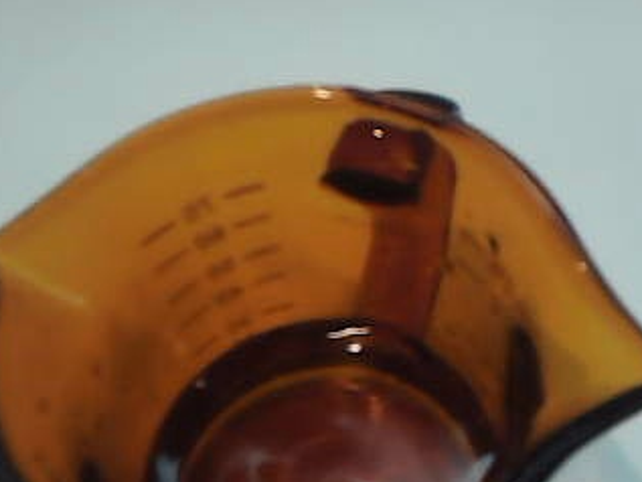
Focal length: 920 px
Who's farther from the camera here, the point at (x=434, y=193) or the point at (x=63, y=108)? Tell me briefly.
Probably the point at (x=63, y=108).
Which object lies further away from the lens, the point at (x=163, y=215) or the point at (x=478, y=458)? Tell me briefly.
The point at (x=478, y=458).
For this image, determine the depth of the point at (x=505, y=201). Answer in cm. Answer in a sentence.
It's roughly 10.1 cm from the lens.
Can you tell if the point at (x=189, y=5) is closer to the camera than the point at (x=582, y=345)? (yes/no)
no
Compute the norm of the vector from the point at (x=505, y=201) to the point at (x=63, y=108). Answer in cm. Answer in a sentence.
My estimate is 12.8 cm.
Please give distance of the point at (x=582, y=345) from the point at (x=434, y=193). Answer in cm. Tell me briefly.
Somewhere around 2.7 cm.
